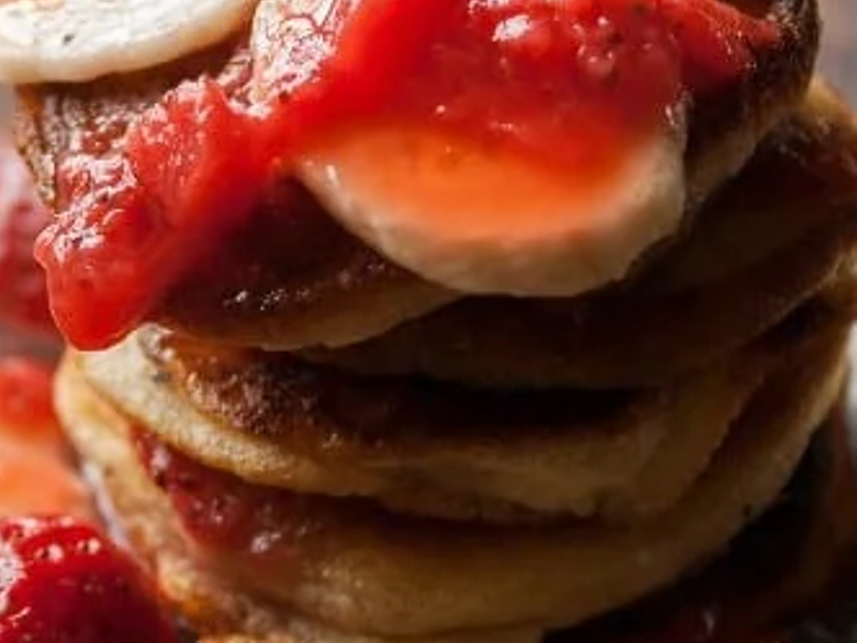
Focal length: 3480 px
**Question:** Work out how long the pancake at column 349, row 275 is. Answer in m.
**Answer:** 0.072 m

